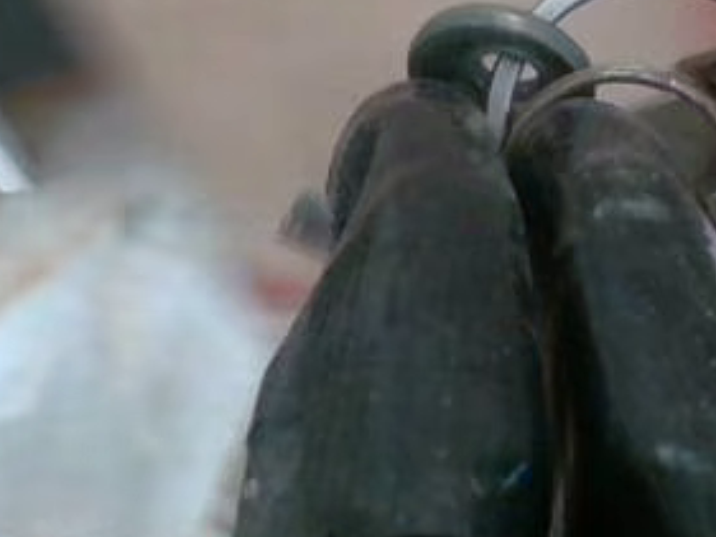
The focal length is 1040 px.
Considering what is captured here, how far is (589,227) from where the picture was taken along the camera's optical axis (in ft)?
0.217

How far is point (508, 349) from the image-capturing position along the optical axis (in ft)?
0.191

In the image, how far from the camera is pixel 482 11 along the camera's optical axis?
0.099 m

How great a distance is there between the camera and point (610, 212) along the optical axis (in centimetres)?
6.6

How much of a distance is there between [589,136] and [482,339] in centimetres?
2.6

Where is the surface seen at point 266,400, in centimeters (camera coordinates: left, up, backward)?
(0.5, -0.8, -6.2)

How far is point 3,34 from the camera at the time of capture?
926 mm

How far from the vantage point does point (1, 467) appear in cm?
102.8

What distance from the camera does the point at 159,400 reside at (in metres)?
1.036

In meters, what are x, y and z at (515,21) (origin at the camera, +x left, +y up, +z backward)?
(-0.016, 0.025, -0.099)

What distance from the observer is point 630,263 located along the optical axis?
0.203ft

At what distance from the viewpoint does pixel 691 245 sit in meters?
0.063

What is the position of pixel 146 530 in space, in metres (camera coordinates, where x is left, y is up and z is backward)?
(0.184, -0.228, -0.953)
